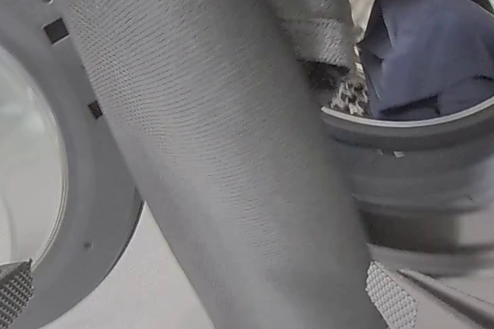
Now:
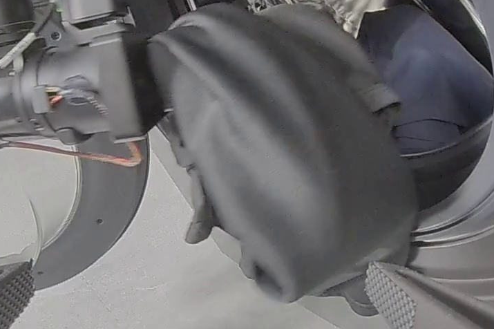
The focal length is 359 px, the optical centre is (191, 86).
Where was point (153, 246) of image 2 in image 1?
[142, 296]
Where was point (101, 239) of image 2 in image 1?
[89, 271]
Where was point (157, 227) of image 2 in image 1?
[143, 273]
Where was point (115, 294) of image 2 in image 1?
out of view
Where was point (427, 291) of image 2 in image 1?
on the gripper
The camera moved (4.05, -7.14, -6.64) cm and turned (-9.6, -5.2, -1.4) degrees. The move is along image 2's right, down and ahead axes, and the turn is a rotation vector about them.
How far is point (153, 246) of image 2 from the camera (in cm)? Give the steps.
Same point in image 1: (142, 296)
Lens distortion: too large to triangulate
Depth by eye: about 76.7 cm
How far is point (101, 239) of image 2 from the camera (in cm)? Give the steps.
Same point in image 1: (89, 271)
Lens distortion: too large to triangulate
Depth by eye: about 44.4 cm
